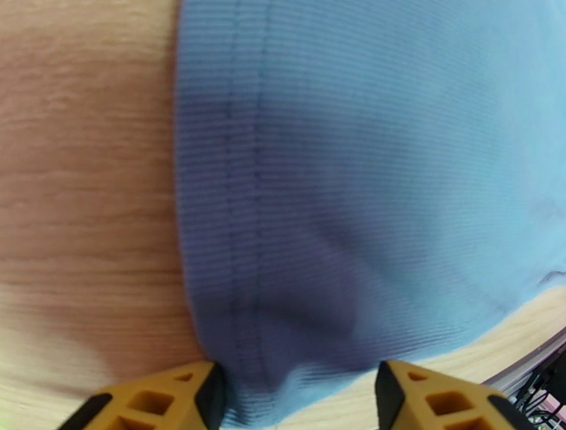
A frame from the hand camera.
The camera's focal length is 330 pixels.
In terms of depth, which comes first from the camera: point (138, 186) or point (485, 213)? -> point (138, 186)
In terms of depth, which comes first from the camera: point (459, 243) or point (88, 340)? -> point (88, 340)
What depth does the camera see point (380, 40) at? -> 0.068 m
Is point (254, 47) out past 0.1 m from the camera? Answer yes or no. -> no
